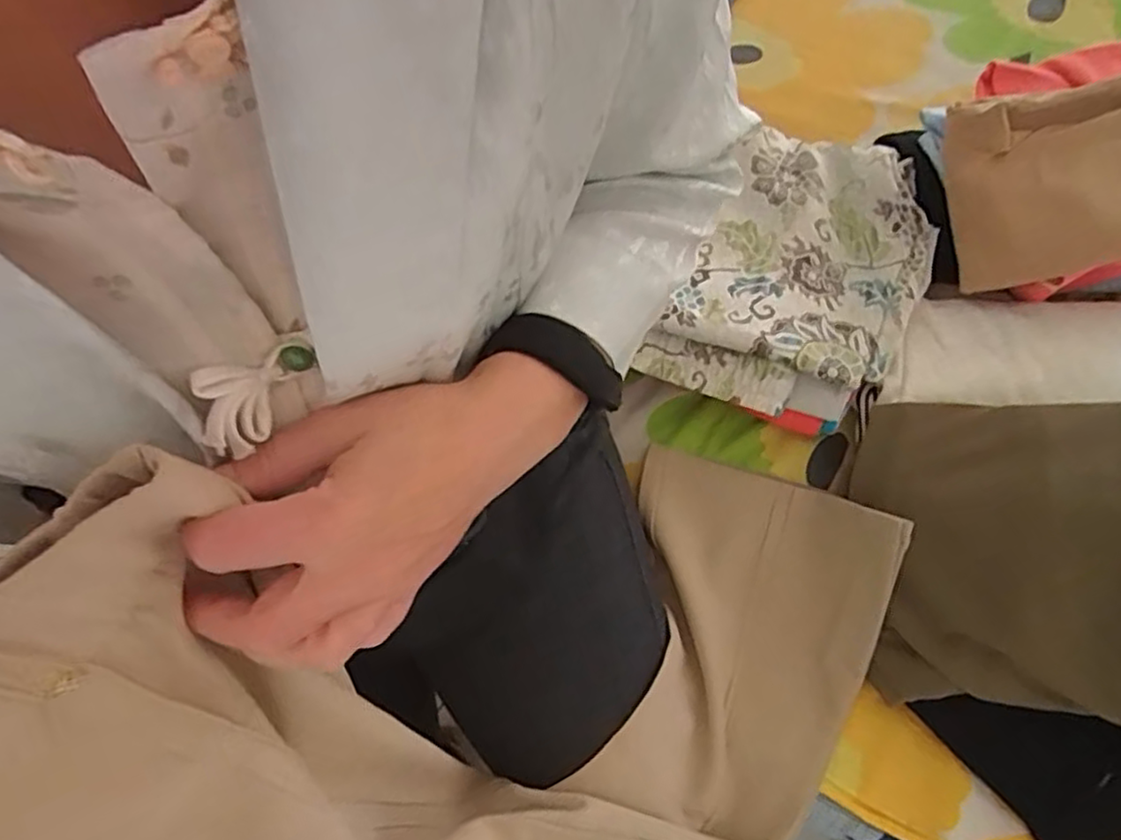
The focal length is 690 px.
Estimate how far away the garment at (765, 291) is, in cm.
63.8
